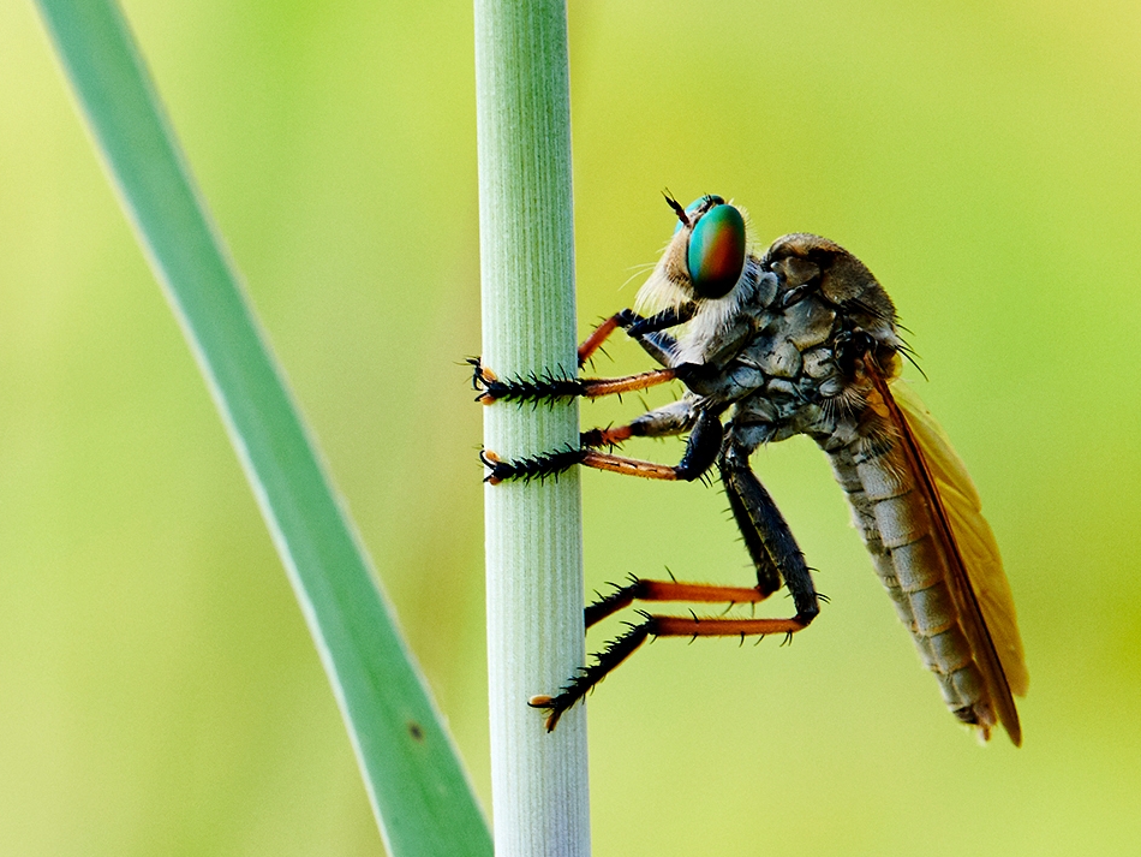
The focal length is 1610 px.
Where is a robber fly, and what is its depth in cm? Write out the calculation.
Location: (783, 390)
Edge pixels: (643, 287), (1016, 742)
Size in pixels = √((1016 - 643)² + (742 - 287)²) = 588 px
True size ≈ 2.2 cm
Depth = focal length · true size / size in pixels = 1610 · 2.2 / 588 = 6.0 cm
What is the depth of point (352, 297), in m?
0.073
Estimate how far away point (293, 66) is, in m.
0.072
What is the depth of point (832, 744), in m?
0.070
